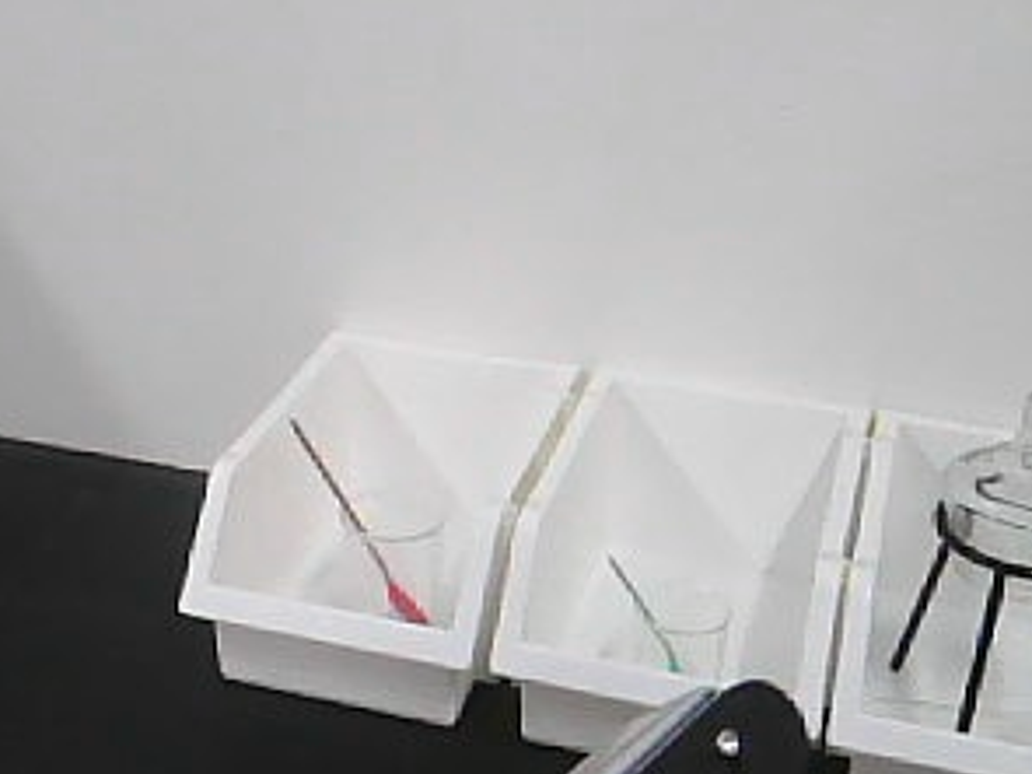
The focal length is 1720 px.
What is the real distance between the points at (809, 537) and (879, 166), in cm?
21.3
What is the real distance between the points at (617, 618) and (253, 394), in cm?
27.7
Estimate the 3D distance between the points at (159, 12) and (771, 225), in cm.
37.2
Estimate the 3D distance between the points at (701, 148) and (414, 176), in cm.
16.6
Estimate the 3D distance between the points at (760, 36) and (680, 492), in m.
0.26
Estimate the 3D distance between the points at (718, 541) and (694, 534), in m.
0.01
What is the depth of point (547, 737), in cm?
85.5
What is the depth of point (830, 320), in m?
0.94
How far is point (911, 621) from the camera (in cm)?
95.9
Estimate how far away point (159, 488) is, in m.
1.10
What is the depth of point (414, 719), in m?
0.88
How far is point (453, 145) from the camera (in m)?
0.98
